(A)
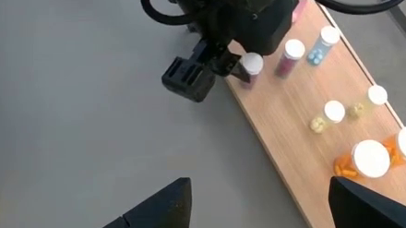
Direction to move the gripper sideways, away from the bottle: left.
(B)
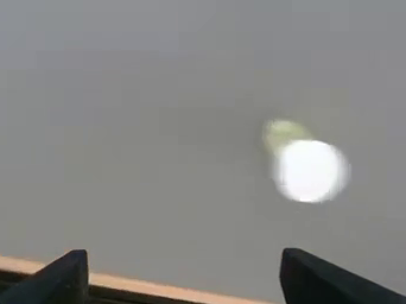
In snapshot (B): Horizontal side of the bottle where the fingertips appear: left
